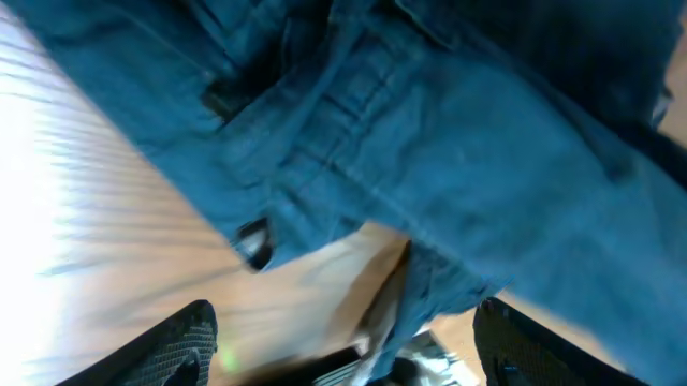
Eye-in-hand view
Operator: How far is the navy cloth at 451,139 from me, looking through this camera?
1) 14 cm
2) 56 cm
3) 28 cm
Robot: 1)
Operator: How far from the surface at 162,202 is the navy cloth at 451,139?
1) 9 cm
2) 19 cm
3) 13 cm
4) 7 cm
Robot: 3)
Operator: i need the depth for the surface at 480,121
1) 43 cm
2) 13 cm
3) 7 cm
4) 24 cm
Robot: 2)
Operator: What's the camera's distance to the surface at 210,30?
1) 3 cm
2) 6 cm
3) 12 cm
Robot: 3)
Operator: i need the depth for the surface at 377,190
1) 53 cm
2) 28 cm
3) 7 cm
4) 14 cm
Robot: 4)
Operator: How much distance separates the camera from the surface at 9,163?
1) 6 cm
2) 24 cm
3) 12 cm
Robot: 3)
